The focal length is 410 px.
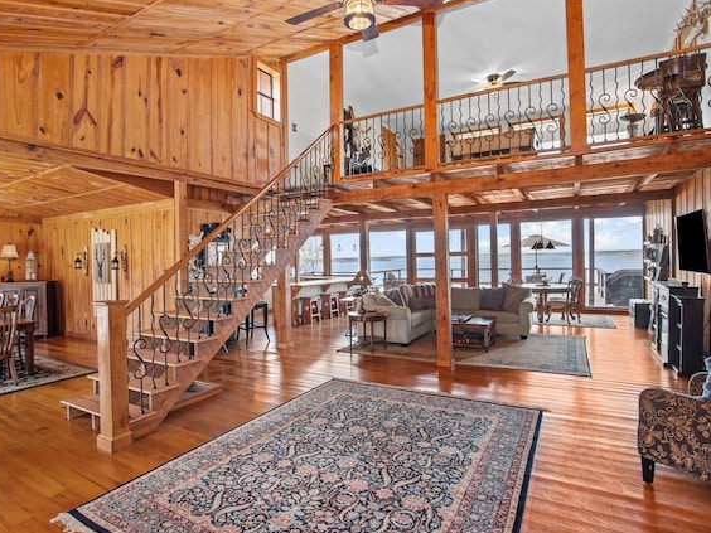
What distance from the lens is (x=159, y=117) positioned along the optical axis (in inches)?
206

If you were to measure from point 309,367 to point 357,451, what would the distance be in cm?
257

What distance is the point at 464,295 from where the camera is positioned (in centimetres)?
781

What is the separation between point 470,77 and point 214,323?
7363 millimetres

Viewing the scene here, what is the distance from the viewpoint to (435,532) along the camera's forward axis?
2150mm

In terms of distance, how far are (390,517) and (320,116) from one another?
31.7 feet

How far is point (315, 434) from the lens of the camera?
336 cm

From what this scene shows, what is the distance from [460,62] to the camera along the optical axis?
787 centimetres

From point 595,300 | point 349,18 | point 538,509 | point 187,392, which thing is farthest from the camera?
point 595,300

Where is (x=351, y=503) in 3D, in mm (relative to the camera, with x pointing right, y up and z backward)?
(-27, -1408, -2414)

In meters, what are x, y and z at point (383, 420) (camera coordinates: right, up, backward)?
(0.25, -1.37, -3.62)

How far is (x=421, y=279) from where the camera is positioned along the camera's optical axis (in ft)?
39.6

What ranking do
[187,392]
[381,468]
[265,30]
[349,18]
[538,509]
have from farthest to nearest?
[265,30]
[187,392]
[349,18]
[381,468]
[538,509]

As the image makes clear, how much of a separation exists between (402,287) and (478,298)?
1.43 meters

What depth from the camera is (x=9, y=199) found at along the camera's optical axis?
673 cm

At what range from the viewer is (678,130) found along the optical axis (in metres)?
4.50

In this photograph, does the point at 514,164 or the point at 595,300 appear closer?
the point at 514,164

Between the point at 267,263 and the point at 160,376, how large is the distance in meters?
1.75

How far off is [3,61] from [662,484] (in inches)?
253

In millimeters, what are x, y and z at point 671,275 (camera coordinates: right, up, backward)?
(5591, -158, -7270)

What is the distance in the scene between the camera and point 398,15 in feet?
18.1

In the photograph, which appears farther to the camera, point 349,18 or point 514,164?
point 514,164
